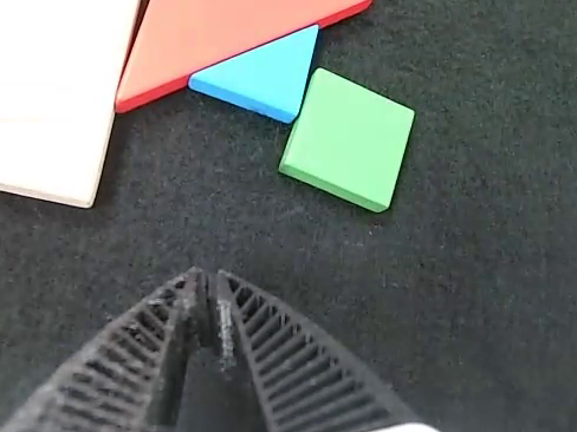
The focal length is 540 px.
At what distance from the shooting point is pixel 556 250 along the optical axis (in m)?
0.192

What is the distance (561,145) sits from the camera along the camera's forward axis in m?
0.202

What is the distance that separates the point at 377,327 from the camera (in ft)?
0.542

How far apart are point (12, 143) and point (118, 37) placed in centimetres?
4.4

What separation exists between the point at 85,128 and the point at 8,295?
49 millimetres

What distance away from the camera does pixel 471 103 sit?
0.194 meters

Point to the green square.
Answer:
(348, 141)

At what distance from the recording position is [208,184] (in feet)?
0.517

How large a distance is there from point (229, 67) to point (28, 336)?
0.095 metres

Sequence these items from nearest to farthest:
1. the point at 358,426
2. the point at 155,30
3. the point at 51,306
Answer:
the point at 358,426 < the point at 51,306 < the point at 155,30

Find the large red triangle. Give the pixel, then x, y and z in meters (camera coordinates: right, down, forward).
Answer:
(219,18), at (-0.022, -0.062, 0.167)

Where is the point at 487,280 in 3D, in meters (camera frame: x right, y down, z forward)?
(0.064, 0.021, 0.181)

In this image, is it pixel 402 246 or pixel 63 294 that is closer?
pixel 63 294

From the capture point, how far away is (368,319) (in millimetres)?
165

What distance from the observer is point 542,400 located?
0.584 ft

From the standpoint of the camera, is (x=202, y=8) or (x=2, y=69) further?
(x=202, y=8)

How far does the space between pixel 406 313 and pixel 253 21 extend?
10.4 cm

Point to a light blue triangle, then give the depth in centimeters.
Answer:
[266,76], 16.6 centimeters

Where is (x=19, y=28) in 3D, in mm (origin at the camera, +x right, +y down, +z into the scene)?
(-76, -53, 147)

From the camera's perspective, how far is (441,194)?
0.598 feet
